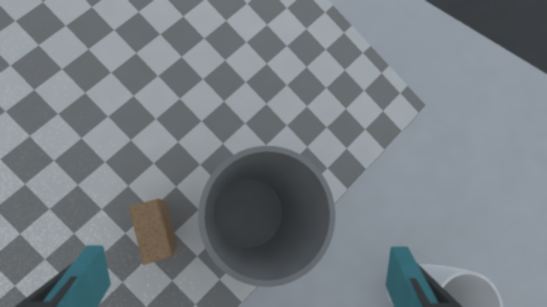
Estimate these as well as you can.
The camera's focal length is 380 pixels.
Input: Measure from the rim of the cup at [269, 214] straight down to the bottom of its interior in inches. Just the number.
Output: 3.1
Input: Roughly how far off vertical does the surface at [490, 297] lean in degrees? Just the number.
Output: 0
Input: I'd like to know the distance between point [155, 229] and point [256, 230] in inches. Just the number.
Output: 3.4
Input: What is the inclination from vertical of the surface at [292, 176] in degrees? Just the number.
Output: 6
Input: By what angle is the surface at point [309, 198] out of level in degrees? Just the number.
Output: 84
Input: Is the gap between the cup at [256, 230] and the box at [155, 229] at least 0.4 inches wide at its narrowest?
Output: yes
